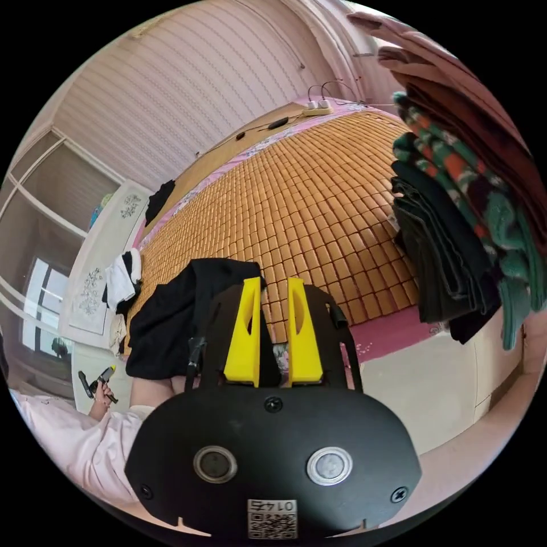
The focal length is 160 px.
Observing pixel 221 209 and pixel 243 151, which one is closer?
pixel 221 209

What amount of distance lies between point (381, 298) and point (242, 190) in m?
0.550

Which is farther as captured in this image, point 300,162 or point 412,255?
point 300,162

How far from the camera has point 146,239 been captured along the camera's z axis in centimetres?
105.3

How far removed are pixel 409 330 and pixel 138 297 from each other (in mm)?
1097

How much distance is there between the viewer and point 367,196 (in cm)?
28.0

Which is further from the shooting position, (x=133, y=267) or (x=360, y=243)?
(x=133, y=267)

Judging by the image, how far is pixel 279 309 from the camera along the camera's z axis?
0.289 m

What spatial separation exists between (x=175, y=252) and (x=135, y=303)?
452 mm

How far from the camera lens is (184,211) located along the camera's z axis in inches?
30.20

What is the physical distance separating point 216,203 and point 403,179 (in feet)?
2.029

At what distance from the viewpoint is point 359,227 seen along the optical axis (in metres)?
0.266

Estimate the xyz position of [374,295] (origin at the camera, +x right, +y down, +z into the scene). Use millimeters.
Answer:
(155, 25, 220)

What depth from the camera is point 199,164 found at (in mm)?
1129

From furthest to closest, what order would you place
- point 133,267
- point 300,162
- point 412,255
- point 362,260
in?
point 133,267 → point 300,162 → point 362,260 → point 412,255

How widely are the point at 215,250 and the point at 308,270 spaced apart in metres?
0.296

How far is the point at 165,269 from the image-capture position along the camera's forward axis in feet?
1.999

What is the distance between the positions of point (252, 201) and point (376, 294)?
428 mm

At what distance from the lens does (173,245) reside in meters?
0.654

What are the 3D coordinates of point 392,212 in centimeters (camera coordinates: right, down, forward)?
(22.7, -12.8, 24.2)

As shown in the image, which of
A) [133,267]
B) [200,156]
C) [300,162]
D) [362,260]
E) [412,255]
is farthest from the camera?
[200,156]

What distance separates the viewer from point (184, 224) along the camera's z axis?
0.676 m

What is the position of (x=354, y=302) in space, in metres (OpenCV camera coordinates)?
(0.125, 0.037, 0.233)
